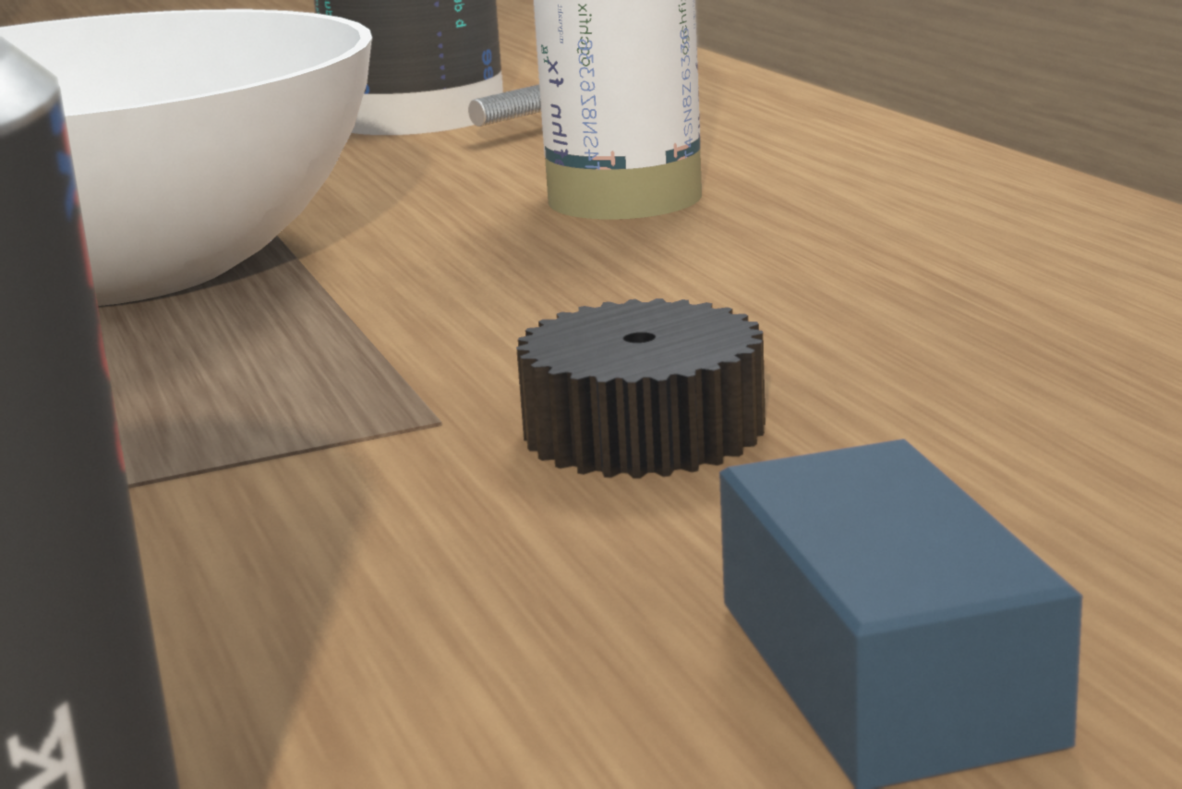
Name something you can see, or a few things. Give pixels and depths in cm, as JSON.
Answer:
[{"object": "block", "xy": [899, 613], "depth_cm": 22.9}]

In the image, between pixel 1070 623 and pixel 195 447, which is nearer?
pixel 1070 623

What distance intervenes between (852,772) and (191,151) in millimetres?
247

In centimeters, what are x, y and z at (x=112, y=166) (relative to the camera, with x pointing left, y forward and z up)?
(11.2, 40.7, 5.3)

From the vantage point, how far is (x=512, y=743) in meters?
0.253

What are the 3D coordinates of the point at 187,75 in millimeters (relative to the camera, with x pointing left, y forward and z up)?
(125, 539, 99)

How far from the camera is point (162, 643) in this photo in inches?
11.29

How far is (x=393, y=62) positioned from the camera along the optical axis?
2.045ft

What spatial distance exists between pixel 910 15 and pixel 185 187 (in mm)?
4285

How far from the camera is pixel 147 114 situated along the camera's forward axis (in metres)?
0.404

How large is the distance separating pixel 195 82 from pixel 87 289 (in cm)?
37.4

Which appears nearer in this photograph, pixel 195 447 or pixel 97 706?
pixel 97 706

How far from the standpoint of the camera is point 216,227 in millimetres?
437

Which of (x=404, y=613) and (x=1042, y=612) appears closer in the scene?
(x=1042, y=612)

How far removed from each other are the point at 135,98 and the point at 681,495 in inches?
11.31

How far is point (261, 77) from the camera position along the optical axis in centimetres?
53.0

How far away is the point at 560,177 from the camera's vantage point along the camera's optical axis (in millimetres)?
516

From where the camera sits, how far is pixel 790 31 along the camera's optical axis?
14.355ft
